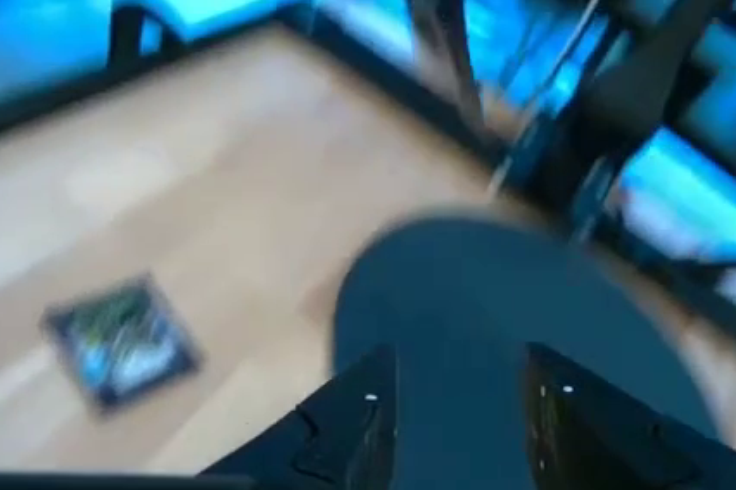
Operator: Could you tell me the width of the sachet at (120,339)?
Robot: 0.070 metres
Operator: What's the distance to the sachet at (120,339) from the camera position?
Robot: 0.343 metres
